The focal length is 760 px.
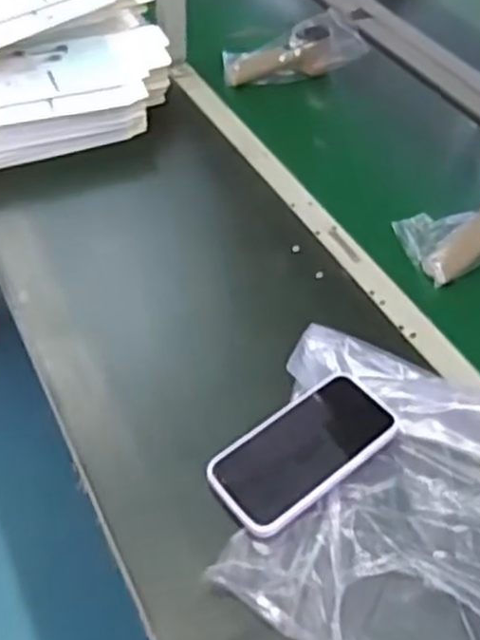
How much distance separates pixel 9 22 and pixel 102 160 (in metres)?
0.186

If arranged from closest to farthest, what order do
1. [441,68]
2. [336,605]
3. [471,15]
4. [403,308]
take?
[336,605]
[403,308]
[441,68]
[471,15]

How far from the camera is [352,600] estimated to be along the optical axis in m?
0.555

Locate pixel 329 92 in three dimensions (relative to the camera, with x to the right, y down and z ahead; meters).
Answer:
(0.128, -0.325, 1.048)

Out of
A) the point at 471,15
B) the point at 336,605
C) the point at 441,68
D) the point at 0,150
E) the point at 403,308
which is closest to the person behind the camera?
the point at 336,605

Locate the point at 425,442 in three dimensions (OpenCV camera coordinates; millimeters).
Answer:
(151, 98, 622)

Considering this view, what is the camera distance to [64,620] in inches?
49.28

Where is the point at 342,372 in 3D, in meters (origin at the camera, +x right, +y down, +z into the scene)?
(0.090, 0.045, 0.663)

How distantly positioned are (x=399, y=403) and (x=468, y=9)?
3.231ft

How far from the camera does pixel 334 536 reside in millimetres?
572

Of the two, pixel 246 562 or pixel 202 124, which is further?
pixel 202 124

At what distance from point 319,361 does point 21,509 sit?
2.914 ft

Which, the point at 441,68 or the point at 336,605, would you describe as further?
the point at 441,68

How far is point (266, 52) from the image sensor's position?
0.996m

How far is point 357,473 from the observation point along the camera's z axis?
60.8 cm

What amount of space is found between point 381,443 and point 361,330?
13.1cm

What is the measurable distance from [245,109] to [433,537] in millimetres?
674

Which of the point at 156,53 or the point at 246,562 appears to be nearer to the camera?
the point at 246,562

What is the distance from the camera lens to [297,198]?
833 millimetres

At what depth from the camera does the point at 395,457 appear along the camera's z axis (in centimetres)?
61.4

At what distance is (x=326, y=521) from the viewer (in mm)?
580

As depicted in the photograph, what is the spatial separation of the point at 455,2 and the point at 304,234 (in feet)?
2.672

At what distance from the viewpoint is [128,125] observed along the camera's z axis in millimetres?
897
